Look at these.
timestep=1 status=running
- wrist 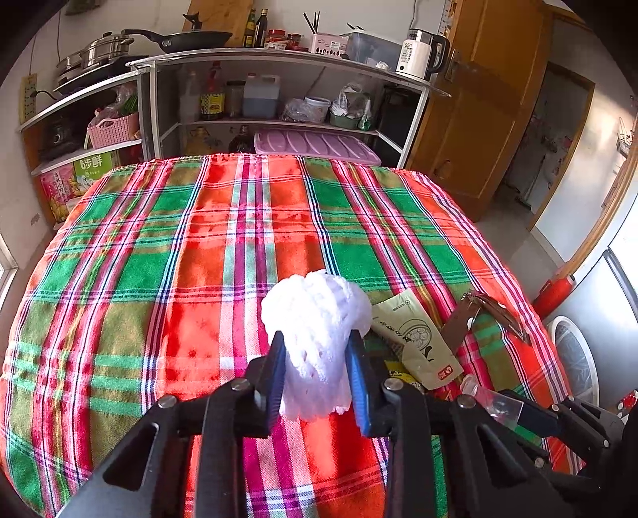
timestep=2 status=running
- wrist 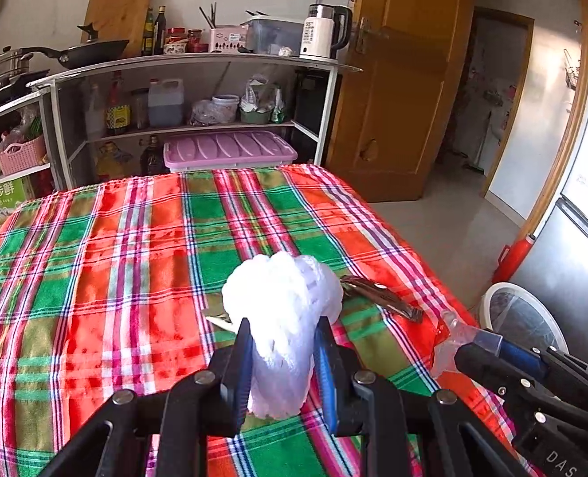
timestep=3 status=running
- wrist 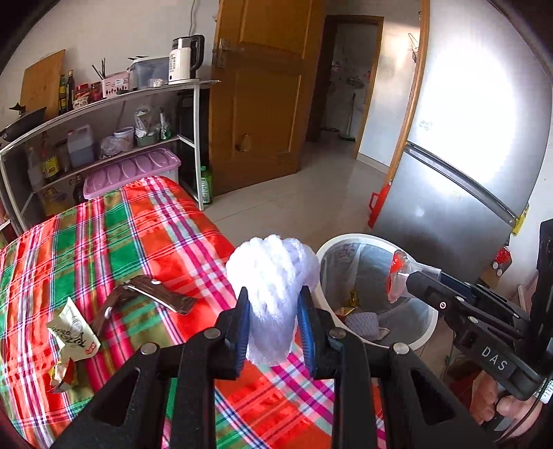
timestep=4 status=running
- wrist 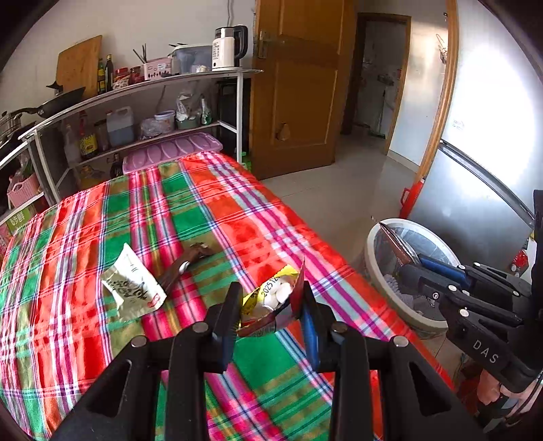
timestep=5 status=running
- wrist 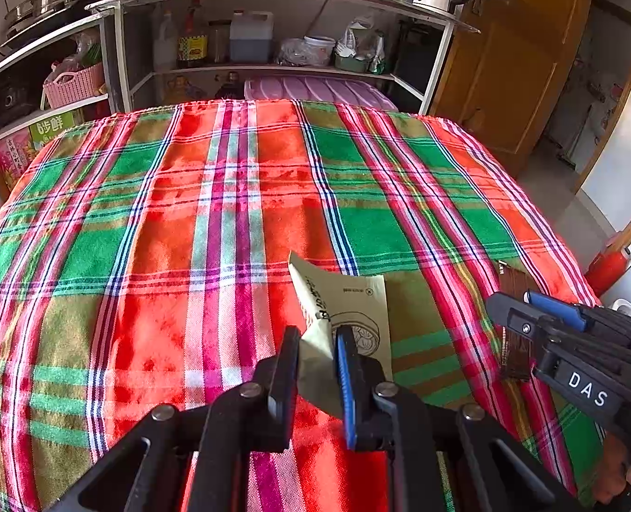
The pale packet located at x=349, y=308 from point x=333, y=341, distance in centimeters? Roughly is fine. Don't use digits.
Two centimetres
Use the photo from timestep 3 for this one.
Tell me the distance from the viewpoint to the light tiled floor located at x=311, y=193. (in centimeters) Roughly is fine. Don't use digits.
One hundred fifty centimetres
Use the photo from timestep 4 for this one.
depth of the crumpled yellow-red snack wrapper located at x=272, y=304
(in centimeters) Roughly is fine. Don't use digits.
Ten centimetres
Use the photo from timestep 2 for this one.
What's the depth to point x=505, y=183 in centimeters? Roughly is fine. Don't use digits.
One hundred ninety-two centimetres
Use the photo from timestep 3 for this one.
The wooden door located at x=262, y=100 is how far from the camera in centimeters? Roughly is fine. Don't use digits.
One hundred nine centimetres
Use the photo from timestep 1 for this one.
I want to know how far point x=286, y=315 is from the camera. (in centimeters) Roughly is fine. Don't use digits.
Ten centimetres
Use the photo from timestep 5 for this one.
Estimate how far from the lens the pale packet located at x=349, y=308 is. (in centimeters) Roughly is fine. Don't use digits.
Twelve centimetres
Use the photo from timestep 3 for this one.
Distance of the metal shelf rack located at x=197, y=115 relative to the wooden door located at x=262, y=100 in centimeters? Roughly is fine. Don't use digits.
Forty-eight centimetres
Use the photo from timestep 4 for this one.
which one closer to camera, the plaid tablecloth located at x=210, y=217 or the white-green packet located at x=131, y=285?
The white-green packet
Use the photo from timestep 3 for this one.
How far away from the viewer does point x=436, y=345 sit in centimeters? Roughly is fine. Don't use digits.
Sixty-six centimetres
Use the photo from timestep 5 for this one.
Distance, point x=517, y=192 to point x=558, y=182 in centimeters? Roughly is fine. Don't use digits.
Two hundred forty-one centimetres
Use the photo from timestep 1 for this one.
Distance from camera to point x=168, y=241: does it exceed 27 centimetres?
No
